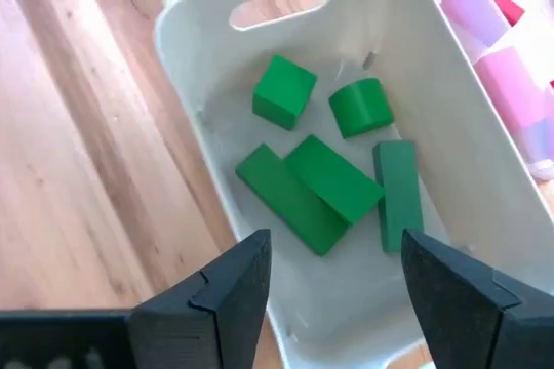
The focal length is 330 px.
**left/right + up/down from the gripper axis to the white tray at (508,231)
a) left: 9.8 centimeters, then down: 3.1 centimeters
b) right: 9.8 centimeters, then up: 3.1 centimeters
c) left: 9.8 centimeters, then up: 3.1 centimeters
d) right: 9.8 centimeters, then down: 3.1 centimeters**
d) right: 9.8 centimeters, then down: 3.1 centimeters

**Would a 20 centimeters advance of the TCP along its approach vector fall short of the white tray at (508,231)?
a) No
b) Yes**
a) No

